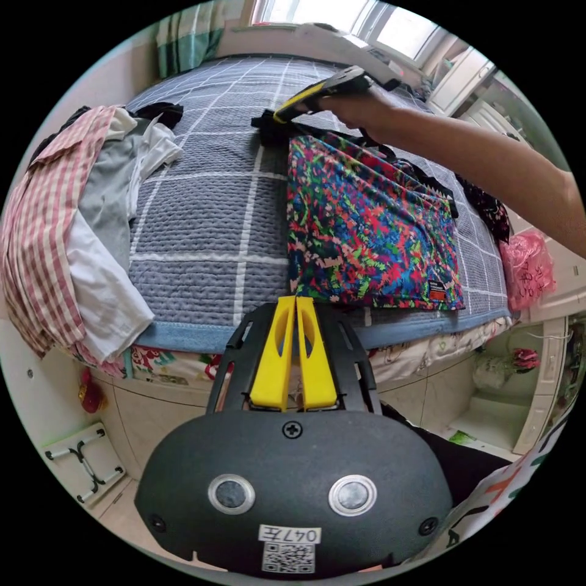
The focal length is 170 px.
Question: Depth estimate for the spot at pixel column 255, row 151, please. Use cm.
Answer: roughly 23.9 centimeters

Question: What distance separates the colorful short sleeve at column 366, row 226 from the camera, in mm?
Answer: roughly 228 millimeters

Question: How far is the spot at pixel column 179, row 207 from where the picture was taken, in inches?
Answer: roughly 7.6 inches

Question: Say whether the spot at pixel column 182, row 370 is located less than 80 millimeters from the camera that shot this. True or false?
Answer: false

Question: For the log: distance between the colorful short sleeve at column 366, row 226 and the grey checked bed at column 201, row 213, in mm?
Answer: roughly 236 millimeters

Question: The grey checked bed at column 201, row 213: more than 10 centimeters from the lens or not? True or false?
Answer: true

